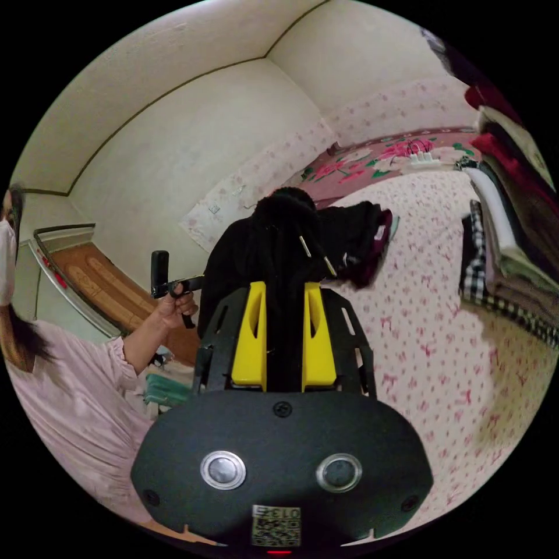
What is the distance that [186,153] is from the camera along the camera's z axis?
44.73 inches

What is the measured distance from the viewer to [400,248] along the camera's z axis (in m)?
0.315

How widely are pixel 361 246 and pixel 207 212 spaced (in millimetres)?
1559

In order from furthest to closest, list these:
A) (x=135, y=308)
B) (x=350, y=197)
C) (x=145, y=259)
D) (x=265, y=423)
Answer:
(x=145, y=259) > (x=135, y=308) > (x=350, y=197) > (x=265, y=423)

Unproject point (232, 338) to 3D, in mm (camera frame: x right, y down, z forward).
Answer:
(-24, 27, 75)

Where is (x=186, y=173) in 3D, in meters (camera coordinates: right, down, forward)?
(-0.919, -1.074, 1.221)

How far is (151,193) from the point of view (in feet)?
3.775

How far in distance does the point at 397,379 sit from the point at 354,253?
24.7 centimetres

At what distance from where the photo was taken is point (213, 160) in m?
1.271

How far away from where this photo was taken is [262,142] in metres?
1.354

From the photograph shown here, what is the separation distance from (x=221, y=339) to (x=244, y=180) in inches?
70.11

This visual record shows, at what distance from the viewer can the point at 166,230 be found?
1.331 metres

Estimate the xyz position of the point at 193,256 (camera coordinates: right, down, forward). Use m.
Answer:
(-0.893, -0.275, 1.511)

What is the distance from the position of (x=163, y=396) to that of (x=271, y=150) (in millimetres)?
2195

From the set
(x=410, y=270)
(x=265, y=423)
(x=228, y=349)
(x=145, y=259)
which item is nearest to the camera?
(x=265, y=423)

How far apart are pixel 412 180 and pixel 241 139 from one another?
1.672 meters

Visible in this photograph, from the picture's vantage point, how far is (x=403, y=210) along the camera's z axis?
0.367 m

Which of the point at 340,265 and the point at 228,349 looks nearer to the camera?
the point at 228,349

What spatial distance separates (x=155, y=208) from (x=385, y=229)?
5.988ft

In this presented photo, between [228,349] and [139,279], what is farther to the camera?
[139,279]

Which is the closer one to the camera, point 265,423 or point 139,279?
point 265,423

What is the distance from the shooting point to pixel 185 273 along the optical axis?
1524mm

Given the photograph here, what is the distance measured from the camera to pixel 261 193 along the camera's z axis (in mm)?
1554
